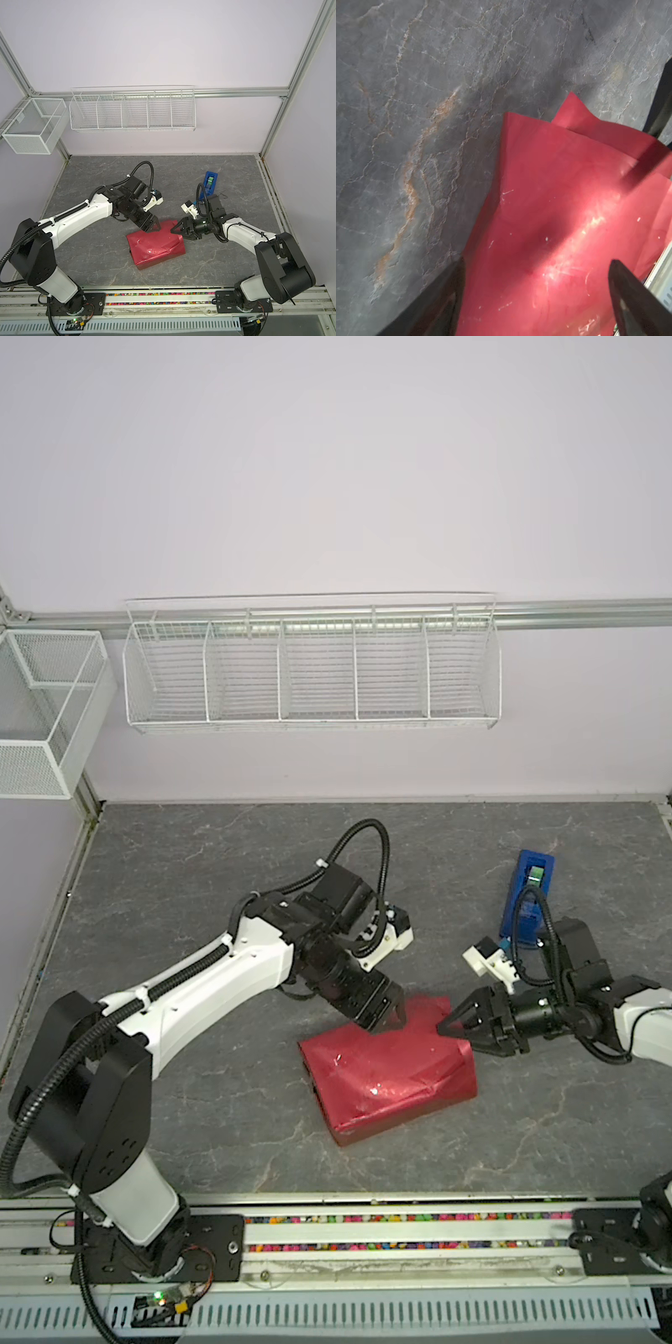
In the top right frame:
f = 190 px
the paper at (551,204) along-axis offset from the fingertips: 3 centimetres.
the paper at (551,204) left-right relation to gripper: Right.
